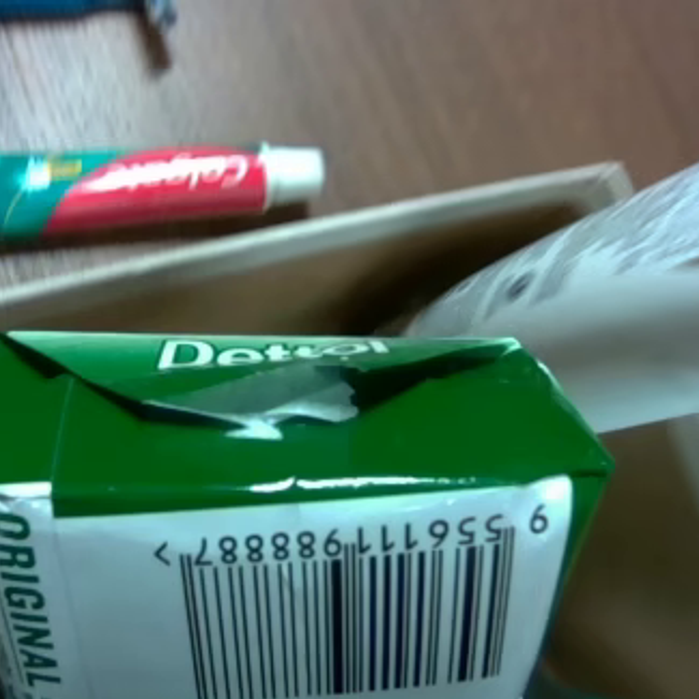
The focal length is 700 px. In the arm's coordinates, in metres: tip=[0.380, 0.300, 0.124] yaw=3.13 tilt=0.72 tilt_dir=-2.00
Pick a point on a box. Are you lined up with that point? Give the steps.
Box: pixel (678, 609)
Spot straight below the gripper: (280, 640)
Offset right in the picture ≈ 0.136 m
Offset up in the picture ≈ -0.004 m
Picture right, in the arm's axes = (cos(yaw), sin(yaw)) = (cos(3.13), sin(3.13)) = (-1.000, 0.012)
Picture up, in the arm's axes = (-sin(yaw), cos(yaw)) = (-0.012, -1.000)
Move = offset right × picture right + offset up × picture up = 0.136 × (-1.000, 0.012) + (-0.004) × (-0.012, -1.000) = (-0.136, 0.006) m
Target = tip + move = (0.380, 0.300) + (-0.136, 0.006) = (0.244, 0.306) m
Distance to move = √((-0.136)² + 0.006²) = 0.136 m
Lined up (within 0.02 m)? 0.136 ≥ 0.02, so no
